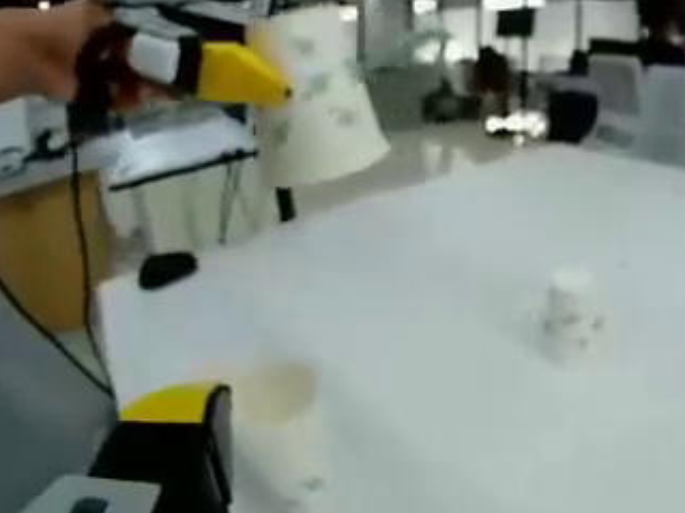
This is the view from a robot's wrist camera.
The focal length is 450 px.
How far does the camera sit from the long white table at <634, 380>?
33.4 cm
How far does the camera sit from the point at <183, 11>?
25.1 cm
How far does the camera sit from the point at <580, 123>?
374.7 cm
How far does the camera sit from the cup at <280, 426>?
23.5 cm
How far does the camera sit from the point at <132, 374>?
44.5 cm
How far does the camera sit from the point at <658, 192>?
73.7 cm
